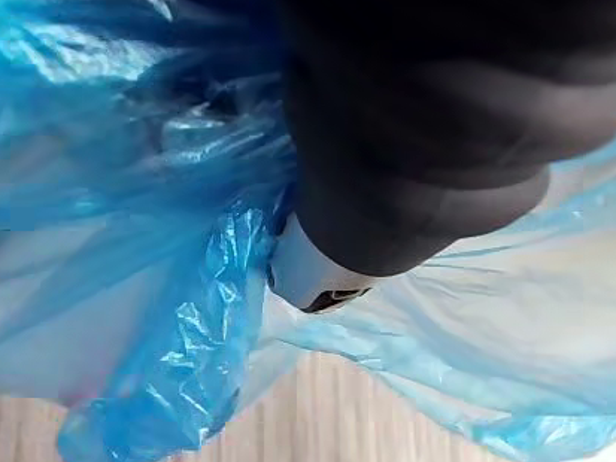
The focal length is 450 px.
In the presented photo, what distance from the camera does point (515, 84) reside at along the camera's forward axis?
71 mm

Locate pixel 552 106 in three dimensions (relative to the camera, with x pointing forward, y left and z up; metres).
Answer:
(0.073, -0.040, 0.020)

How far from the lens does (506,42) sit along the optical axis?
66 mm

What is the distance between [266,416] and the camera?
89.8 cm

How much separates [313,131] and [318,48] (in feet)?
0.062

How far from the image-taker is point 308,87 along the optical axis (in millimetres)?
89

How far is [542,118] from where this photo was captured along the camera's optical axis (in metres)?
0.074

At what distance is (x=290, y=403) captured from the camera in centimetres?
95.3

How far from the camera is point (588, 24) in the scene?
6.2 centimetres

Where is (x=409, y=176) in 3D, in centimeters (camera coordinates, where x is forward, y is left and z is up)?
(9.1, -2.0, 1.1)

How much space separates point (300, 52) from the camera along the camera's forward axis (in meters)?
0.085

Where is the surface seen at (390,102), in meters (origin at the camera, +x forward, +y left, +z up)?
(0.077, -0.014, 0.022)

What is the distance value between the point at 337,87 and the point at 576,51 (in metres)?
0.038

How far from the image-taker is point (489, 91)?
0.071 m
